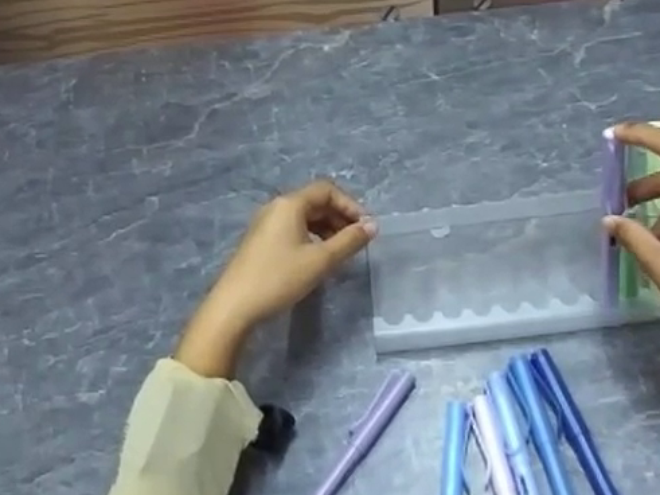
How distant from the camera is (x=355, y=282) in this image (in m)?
0.58

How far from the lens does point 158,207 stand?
65.2 centimetres

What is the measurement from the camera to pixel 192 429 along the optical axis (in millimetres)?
436

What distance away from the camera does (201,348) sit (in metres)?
0.46

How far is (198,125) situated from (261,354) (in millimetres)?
250

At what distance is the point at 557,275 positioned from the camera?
21.86 inches

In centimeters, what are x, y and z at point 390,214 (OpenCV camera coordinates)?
(5.1, -2.8, 60.8)

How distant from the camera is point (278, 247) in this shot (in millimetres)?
473

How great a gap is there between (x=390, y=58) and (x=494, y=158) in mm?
158

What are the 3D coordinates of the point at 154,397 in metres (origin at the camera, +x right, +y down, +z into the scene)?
(-0.104, 0.088, 0.443)

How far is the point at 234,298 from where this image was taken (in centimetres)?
46.3

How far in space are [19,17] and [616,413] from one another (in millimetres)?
662

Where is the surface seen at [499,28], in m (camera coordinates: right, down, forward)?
(0.168, -0.217, 0.707)

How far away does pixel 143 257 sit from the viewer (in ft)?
2.05

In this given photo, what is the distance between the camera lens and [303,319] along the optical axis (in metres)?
0.57

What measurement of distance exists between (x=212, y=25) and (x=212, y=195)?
0.702 ft
